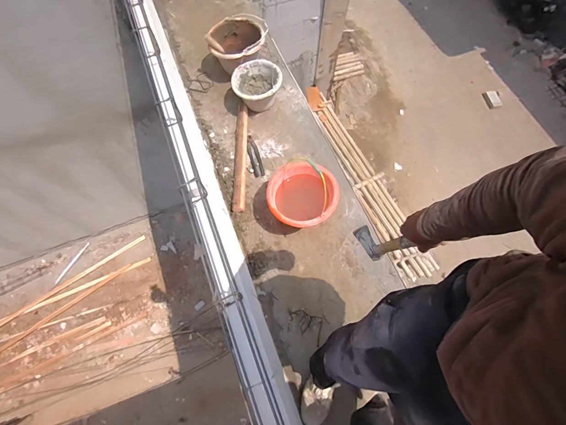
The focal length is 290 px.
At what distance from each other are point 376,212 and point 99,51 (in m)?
2.497

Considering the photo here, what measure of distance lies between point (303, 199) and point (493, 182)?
1136 mm

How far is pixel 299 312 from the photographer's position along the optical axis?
1.202 meters

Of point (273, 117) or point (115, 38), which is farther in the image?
point (115, 38)

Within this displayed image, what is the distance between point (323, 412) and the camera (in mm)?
1015

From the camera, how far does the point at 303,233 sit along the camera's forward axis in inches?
52.57

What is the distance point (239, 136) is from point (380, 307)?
1.096 meters

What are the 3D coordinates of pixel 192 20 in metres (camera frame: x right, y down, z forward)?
(-0.561, -1.189, 1.822)

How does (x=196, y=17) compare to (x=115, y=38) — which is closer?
(x=196, y=17)

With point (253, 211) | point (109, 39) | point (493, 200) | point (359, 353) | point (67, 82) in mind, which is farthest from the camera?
point (67, 82)

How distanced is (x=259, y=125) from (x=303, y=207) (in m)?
0.480

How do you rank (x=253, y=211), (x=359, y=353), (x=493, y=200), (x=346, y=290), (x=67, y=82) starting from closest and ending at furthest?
1. (x=493, y=200)
2. (x=359, y=353)
3. (x=346, y=290)
4. (x=253, y=211)
5. (x=67, y=82)

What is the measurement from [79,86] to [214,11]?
1.270 m

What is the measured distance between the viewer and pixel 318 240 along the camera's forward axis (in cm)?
131.7

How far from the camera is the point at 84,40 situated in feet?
6.609

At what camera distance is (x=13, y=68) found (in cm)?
202.2

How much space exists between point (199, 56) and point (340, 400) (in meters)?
1.864

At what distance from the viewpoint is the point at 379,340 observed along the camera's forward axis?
1.856 ft

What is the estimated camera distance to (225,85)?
165.7cm

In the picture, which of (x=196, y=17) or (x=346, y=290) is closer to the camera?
(x=346, y=290)

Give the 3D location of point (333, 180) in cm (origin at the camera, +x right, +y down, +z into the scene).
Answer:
(20.5, -13.2, 120.0)

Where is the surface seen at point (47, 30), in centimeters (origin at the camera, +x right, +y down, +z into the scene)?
(-152.3, -117.5, 190.6)

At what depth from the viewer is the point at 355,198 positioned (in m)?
1.397
